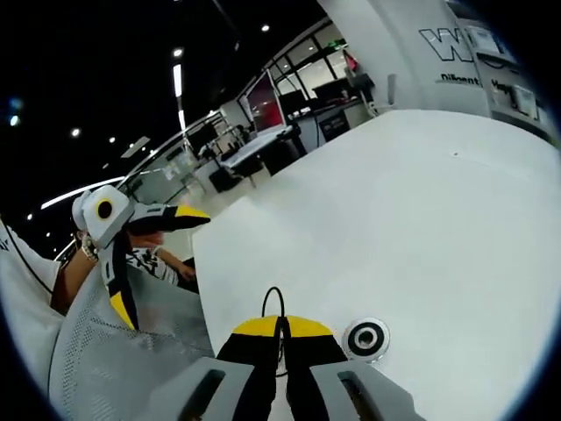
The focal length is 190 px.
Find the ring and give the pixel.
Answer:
(272, 303)

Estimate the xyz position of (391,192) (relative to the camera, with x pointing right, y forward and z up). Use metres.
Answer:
(0.182, 0.271, 0.051)

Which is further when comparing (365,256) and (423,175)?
(423,175)

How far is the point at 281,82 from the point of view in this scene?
2934mm

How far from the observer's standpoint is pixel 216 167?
2.966 metres

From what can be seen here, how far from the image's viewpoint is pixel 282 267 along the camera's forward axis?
0.260 meters

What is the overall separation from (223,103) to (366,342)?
4.731 m

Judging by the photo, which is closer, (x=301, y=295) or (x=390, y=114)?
(x=301, y=295)

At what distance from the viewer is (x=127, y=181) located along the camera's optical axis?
338.1 centimetres

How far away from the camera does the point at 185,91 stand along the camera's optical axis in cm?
266.3

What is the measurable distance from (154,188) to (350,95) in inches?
178.16

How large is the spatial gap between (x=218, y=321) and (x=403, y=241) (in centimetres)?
26.9

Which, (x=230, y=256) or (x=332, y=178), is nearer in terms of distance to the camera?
(x=230, y=256)

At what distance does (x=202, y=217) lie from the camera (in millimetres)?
214

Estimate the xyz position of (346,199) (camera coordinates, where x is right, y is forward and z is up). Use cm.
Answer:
(11.4, 31.4, 4.2)

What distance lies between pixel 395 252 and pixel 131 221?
1.138 feet

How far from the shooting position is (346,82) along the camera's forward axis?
1.744 m

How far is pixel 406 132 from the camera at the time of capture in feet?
1.407
